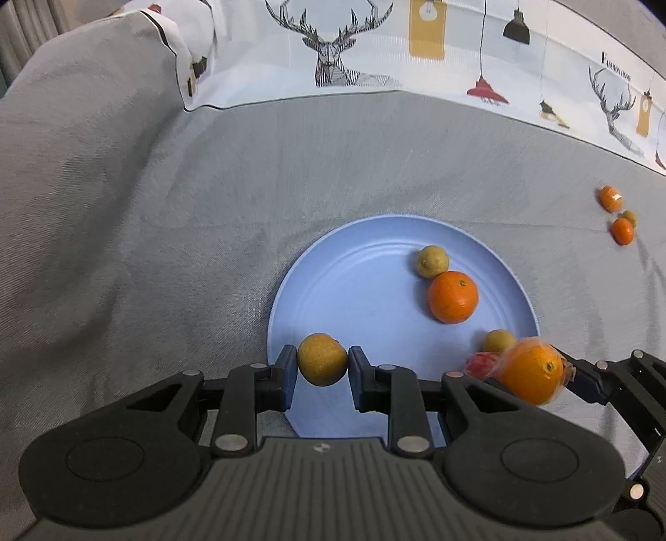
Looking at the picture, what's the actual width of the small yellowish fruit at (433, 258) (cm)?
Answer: about 2.7 centimeters
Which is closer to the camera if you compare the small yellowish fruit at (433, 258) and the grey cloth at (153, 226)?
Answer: the small yellowish fruit
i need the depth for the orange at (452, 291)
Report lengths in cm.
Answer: about 20.6 centimeters
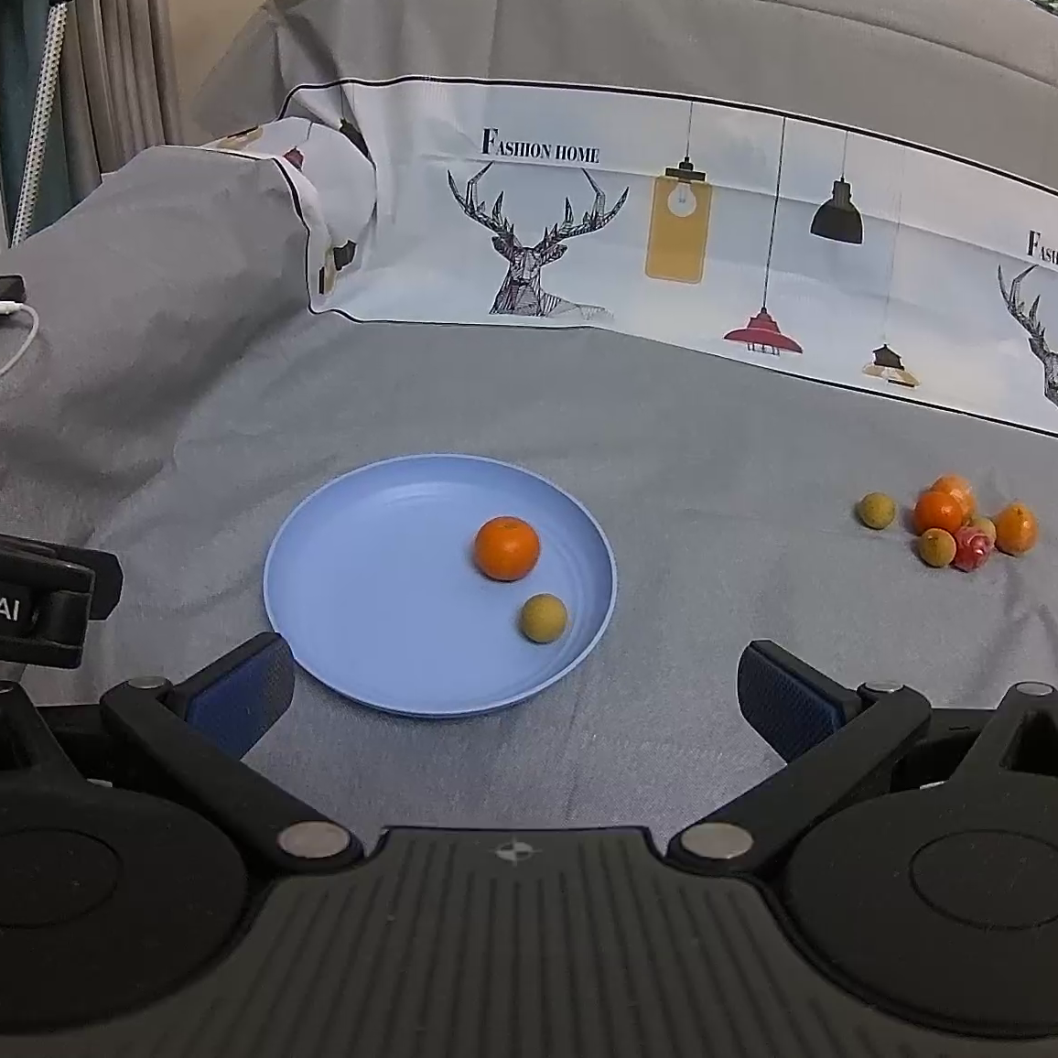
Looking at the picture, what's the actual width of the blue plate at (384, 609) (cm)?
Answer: about 19.9 centimeters
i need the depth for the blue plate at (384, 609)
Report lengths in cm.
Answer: about 38.4 centimeters
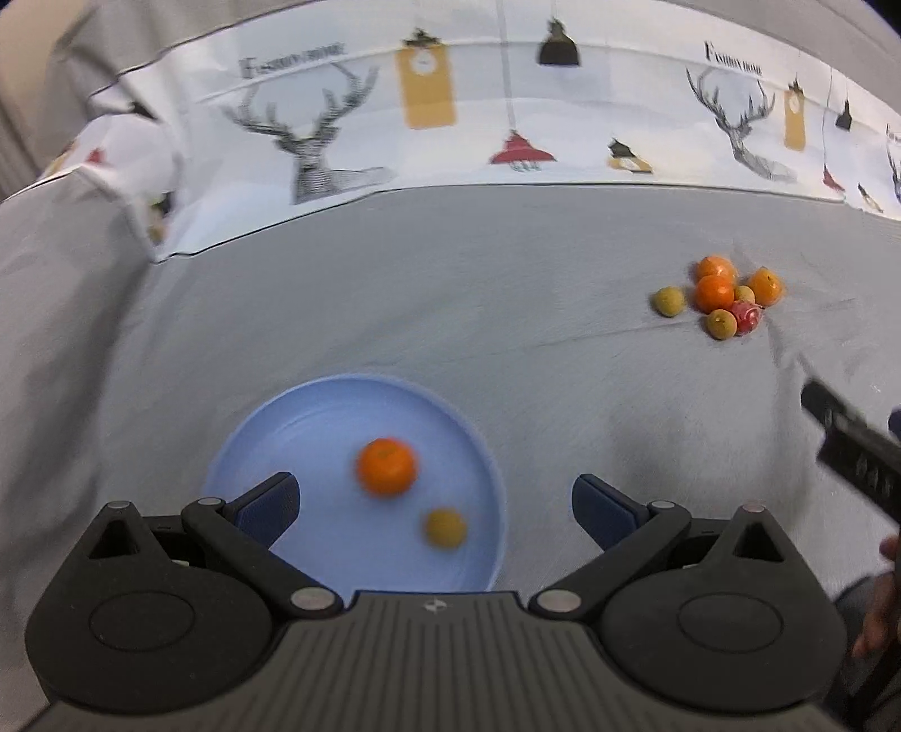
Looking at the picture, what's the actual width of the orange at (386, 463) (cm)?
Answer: about 3.9 centimeters
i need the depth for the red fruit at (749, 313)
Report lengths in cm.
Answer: about 30.1 centimeters
